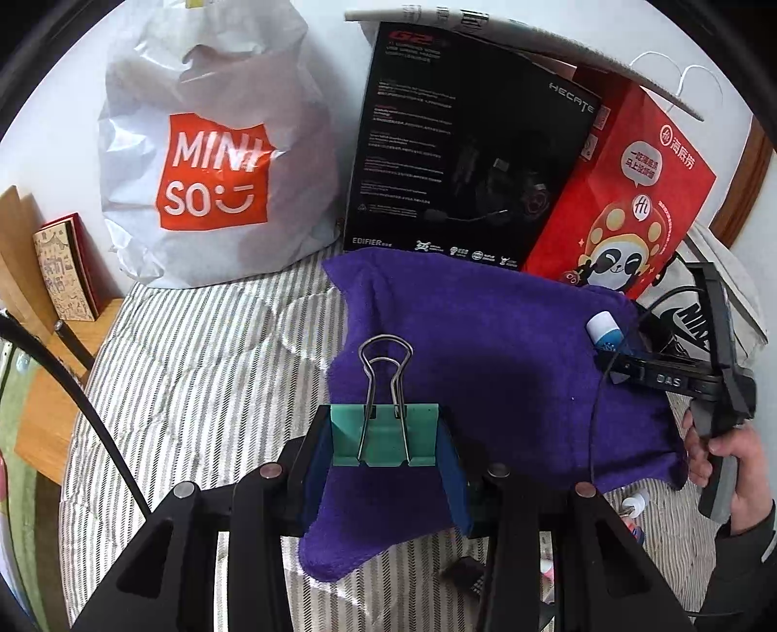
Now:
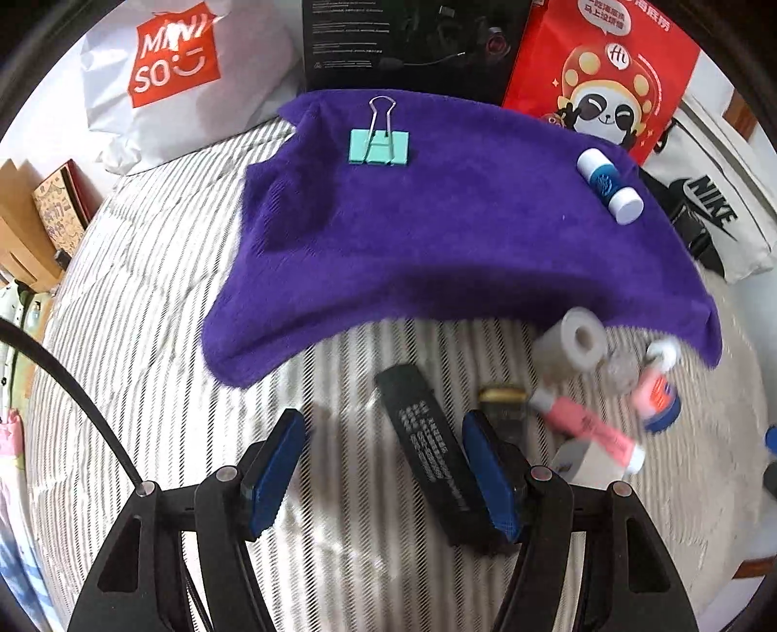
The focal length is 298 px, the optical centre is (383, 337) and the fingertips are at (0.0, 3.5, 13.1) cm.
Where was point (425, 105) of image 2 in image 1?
[463, 278]
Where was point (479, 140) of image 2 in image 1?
[505, 313]
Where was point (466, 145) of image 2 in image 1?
[494, 318]
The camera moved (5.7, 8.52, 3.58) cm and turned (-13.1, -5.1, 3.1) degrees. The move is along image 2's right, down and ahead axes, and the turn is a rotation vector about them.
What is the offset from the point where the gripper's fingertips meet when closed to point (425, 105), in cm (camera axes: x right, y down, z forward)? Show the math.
Match in image 1: (463, 278)
Lens distortion: too large to triangulate
Depth ~ 20.2 cm
Right of the camera ~ 3.7 cm
Down from the camera ~ -20.4 cm
From the fingertips = (right, down, depth) - fingertips = (3.7, -20.4, 20.2) - (0.0, 3.5, 13.1) = (3.7, -23.9, 7.1) cm
Would the fingertips close on that exact spot? no
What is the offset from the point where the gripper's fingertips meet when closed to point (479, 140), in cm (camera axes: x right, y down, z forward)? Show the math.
Match in image 1: (505, 313)
Lens distortion: too large to triangulate
Depth ~ 21.7 cm
Right of the camera ~ 8.6 cm
Down from the camera ~ -17.8 cm
From the fingertips = (right, down, depth) - fingertips = (8.6, -17.8, 21.7) - (0.0, 3.5, 13.1) = (8.6, -21.3, 8.6) cm
Would the fingertips close on that exact spot? no
